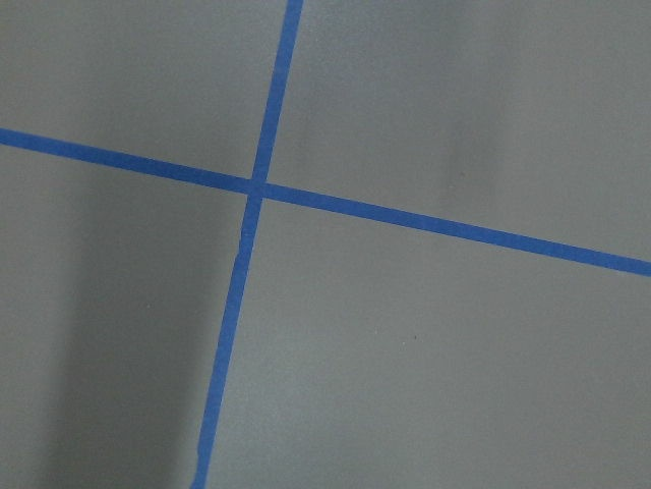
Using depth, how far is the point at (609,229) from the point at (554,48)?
roughly 130 mm
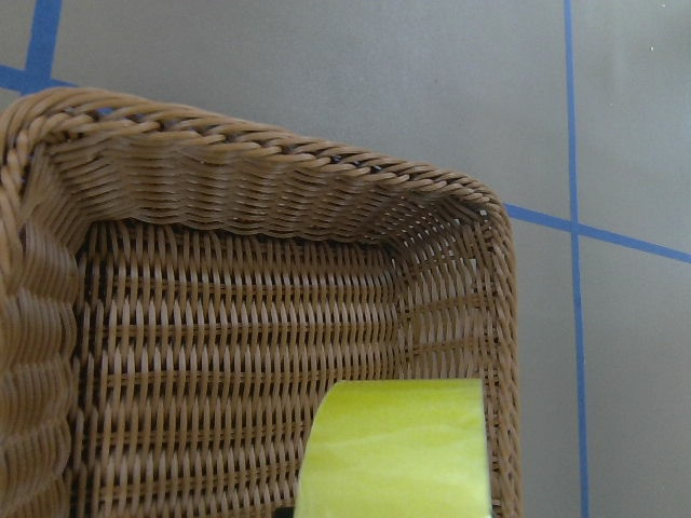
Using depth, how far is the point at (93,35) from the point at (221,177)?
roughly 103 mm
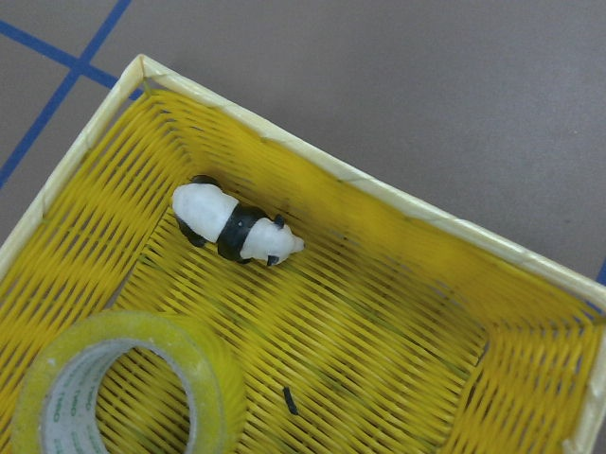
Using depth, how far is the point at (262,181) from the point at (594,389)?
roughly 204 mm
